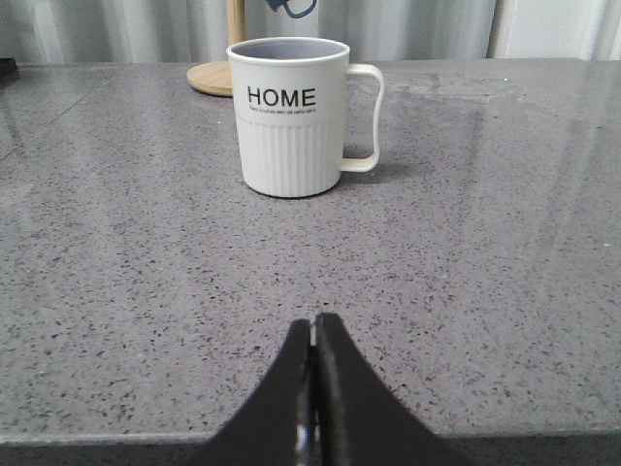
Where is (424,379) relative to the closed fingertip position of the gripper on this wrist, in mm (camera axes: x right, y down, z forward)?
(47, 35, 88)

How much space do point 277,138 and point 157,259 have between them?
111 millimetres

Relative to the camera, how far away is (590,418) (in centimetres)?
18.9

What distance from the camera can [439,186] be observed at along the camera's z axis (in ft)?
1.193

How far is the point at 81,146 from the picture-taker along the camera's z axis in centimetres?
43.1

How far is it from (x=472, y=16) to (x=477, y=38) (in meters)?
0.035

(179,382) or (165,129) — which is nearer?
(179,382)

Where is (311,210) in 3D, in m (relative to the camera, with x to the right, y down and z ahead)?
(0.003, -0.008, 0.332)

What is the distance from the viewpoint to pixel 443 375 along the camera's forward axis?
0.207 m

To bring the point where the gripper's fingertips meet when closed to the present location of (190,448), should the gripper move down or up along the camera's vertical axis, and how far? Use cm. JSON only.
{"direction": "down", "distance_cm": 5.4}

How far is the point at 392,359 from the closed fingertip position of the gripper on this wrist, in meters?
0.108

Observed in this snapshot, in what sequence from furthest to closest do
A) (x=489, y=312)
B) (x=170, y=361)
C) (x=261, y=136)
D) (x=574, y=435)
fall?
1. (x=261, y=136)
2. (x=489, y=312)
3. (x=170, y=361)
4. (x=574, y=435)

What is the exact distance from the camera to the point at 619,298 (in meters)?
0.251

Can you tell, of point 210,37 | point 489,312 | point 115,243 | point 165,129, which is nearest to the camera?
point 489,312

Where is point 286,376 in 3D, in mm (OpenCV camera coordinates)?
(-4, 28, 86)

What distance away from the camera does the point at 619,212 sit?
0.330m

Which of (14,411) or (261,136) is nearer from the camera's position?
(14,411)

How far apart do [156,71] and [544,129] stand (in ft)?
1.643

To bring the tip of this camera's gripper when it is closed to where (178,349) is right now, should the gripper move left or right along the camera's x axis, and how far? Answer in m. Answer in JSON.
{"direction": "left", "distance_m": 0.062}

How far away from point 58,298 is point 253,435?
0.719 feet

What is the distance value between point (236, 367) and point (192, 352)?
2.3cm

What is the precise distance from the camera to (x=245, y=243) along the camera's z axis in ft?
0.969

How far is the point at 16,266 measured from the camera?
0.275 meters

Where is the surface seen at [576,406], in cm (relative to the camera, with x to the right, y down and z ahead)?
(10.8, 7.4, 19.4)

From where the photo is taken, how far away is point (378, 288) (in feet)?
0.844

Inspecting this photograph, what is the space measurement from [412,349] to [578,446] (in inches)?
2.81

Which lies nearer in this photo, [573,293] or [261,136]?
[573,293]
